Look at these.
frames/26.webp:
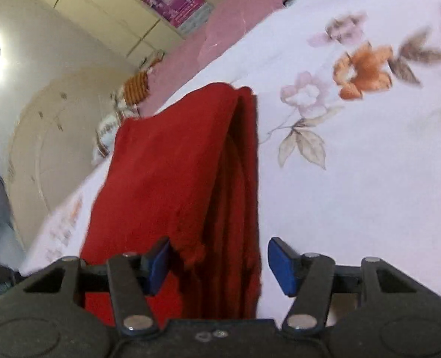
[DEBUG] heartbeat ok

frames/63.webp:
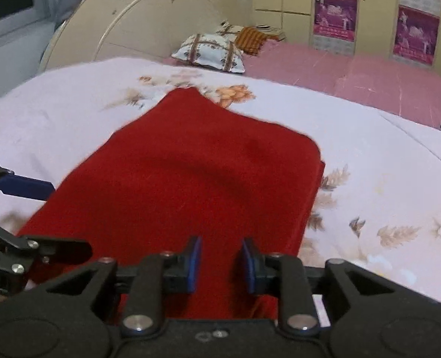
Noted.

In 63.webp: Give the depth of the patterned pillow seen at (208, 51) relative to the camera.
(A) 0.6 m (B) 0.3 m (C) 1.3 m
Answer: C
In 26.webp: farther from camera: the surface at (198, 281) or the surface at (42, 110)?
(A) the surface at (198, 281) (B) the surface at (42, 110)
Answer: B
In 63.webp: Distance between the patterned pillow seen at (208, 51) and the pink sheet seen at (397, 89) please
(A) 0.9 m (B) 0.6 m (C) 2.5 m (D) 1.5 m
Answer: A
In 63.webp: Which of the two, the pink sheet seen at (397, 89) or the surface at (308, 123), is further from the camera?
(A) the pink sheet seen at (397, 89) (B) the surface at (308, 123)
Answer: A
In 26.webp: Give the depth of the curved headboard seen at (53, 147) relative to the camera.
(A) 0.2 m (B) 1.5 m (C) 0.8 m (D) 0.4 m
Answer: B
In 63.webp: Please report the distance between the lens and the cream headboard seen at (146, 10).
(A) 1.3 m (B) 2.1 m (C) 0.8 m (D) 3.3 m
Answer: A
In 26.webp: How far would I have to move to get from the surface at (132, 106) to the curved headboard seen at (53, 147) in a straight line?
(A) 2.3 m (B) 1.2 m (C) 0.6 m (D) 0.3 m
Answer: C
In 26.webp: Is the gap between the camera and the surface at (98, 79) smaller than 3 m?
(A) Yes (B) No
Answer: A
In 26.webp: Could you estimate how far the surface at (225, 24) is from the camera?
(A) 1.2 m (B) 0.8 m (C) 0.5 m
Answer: A
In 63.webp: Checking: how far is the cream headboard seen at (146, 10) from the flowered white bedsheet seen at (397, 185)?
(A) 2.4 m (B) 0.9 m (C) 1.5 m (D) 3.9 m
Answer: C
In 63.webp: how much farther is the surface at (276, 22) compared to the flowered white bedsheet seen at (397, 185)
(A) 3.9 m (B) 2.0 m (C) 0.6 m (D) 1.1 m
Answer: B
